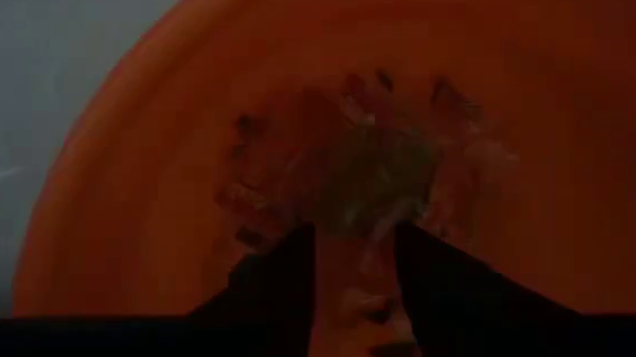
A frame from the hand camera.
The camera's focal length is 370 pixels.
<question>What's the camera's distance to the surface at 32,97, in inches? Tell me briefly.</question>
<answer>Seen from the camera, the surface at 32,97 lies at a depth of 5.5 inches.</answer>
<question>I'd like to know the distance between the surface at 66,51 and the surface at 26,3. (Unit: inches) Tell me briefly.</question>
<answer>The surface at 66,51 and the surface at 26,3 sit about 0.8 inches from each other.</answer>
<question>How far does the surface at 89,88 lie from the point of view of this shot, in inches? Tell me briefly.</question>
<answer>Seen from the camera, the surface at 89,88 lies at a depth of 5.6 inches.</answer>
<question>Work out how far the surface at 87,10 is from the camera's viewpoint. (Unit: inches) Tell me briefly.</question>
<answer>The estimated depth of the surface at 87,10 from the camera is 5.4 inches.</answer>
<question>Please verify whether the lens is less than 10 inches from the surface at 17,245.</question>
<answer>yes</answer>
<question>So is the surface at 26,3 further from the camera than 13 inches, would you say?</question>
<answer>no</answer>
